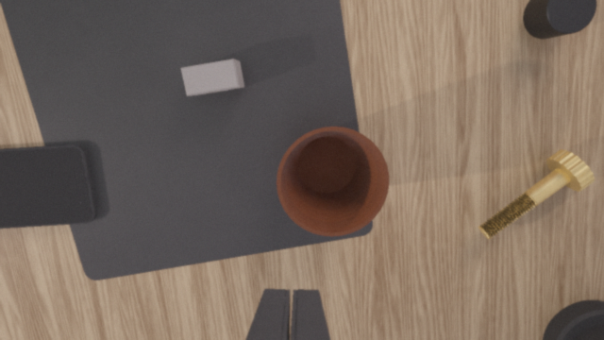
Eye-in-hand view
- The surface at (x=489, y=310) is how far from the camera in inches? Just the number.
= 15.9
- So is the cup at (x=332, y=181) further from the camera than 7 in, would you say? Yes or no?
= Yes.
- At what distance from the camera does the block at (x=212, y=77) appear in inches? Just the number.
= 12.7
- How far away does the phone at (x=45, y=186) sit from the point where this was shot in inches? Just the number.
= 14.5
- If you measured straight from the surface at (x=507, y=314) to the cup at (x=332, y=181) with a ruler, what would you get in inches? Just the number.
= 9.1
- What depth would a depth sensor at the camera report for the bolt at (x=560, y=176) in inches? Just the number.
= 13.8
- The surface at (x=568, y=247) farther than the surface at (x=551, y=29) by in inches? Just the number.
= 2.8
